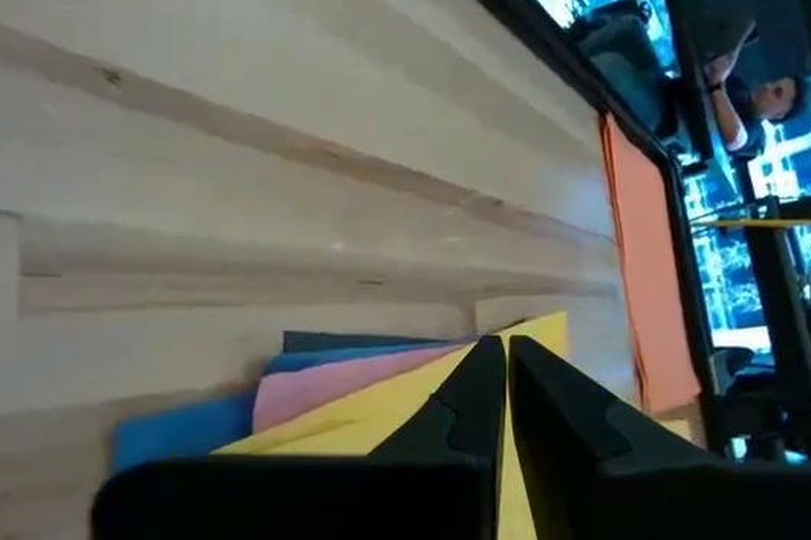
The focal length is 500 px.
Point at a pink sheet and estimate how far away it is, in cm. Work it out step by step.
Location: (666, 377)
Edge pixels: (629, 142), (673, 408)
Apparent size = √((673 - 629)² + (408 - 142)²) = 270 px
Actual size ≈ 32.8 cm
Distance = focal length × actual size / apparent size = 500 × 32.8 / 270 = 60.7 cm
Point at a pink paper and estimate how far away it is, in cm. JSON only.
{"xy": [296, 392], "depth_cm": 16.1}
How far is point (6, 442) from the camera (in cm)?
10.4
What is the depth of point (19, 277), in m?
0.110
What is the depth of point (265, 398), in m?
0.152
